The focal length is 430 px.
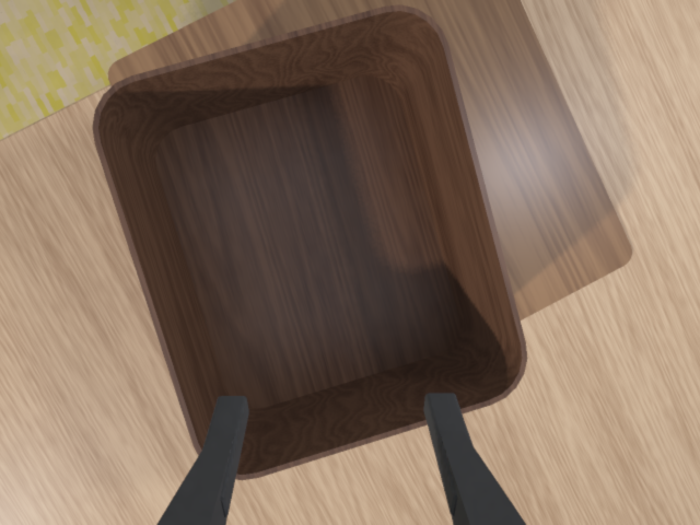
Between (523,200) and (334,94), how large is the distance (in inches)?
5.95

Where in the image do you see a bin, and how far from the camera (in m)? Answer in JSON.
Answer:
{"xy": [314, 234], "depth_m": 0.290}

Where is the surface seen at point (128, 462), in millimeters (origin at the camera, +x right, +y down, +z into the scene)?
(-155, 139, 287)

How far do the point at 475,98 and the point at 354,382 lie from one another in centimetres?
21.2

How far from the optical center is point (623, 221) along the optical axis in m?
0.324

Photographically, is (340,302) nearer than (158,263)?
No

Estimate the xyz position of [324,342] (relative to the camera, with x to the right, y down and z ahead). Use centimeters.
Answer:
(-1.9, 5.6, 29.6)

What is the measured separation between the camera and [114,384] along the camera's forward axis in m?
0.283

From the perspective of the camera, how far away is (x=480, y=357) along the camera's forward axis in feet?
0.872

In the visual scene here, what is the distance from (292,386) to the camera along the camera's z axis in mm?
295

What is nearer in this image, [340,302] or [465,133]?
[465,133]

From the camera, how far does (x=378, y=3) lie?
0.290m

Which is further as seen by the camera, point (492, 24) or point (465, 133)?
point (492, 24)

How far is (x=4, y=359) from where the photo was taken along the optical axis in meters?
0.272

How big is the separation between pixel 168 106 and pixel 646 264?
34.2 cm

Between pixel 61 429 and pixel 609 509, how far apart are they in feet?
1.319

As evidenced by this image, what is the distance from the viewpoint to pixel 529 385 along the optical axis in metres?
0.322

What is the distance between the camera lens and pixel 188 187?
0.910 ft
